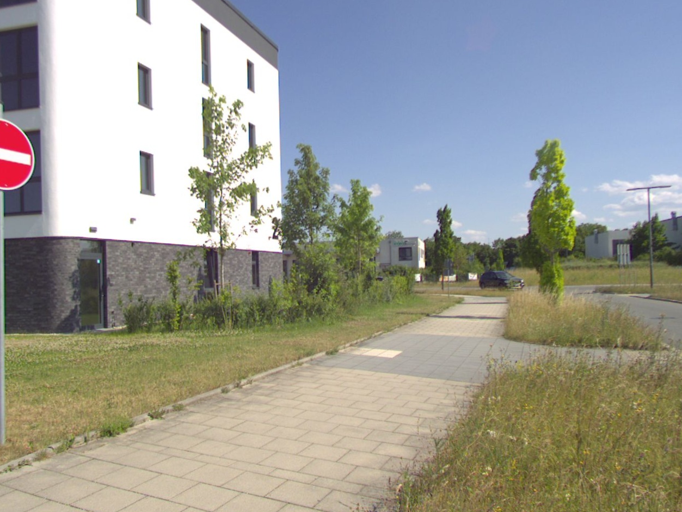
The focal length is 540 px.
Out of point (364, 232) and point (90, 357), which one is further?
point (364, 232)

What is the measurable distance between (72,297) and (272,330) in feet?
22.2

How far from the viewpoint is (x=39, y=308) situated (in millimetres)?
15409

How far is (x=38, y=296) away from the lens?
15.4 meters

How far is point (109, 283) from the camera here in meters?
17.2

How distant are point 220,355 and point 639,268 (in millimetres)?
55734

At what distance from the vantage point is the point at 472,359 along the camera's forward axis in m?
10.1

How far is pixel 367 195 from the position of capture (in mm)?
28414

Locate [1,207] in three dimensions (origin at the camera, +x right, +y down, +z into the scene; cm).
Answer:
(-1073, -149, 1603)

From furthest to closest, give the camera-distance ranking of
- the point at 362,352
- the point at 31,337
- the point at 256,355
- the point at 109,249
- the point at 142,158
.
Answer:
1. the point at 142,158
2. the point at 109,249
3. the point at 31,337
4. the point at 362,352
5. the point at 256,355

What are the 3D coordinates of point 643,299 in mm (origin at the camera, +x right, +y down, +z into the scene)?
(17655, 2511, 34584)

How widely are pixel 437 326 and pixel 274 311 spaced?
196 inches

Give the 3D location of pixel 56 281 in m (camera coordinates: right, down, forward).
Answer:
(-8.53, 0.74, 15.41)

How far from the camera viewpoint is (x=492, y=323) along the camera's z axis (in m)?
17.7

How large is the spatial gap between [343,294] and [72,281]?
9.09 metres

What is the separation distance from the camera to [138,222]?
18.8 metres

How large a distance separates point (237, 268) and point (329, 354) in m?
16.6

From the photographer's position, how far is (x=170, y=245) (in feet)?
67.8

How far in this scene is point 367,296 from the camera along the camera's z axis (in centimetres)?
2360

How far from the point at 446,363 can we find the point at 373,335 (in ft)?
11.0

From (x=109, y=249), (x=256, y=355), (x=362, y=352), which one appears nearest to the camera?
(x=256, y=355)

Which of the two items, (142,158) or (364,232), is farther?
(364,232)

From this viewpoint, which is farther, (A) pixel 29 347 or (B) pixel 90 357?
(A) pixel 29 347
